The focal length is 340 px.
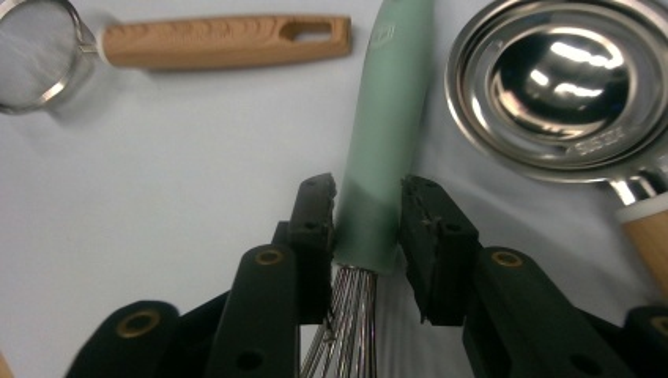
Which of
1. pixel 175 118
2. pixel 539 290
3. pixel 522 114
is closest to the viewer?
pixel 539 290

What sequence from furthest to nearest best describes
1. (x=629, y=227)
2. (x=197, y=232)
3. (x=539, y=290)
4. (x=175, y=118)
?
(x=175, y=118) > (x=197, y=232) > (x=629, y=227) > (x=539, y=290)

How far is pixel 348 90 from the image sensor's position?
151 mm

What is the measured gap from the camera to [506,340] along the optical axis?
0.181ft

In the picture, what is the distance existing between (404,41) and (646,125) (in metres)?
0.079

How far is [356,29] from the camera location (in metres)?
0.158

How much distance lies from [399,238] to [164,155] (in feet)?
0.429

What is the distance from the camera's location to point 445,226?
7.5 cm

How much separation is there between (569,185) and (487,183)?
2.6 centimetres

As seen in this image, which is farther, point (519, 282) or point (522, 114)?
point (522, 114)

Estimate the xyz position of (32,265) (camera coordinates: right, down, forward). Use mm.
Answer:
(-157, 40, 178)

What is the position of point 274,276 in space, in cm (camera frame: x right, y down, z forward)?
(-1.1, 1.7, 6.6)

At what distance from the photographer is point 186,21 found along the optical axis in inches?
6.29

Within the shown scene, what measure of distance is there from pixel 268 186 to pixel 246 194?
0.43 inches

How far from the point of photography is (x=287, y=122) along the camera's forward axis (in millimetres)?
156

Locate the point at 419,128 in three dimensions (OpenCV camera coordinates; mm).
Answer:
(34, -24, 136)

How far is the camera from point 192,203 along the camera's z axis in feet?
0.520

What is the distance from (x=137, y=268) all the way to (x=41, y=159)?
10.5cm

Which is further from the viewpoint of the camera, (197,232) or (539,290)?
(197,232)

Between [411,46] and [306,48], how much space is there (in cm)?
5.8

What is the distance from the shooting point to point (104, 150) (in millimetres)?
185

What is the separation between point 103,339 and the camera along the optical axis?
2.09 inches

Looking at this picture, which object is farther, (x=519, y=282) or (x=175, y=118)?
(x=175, y=118)
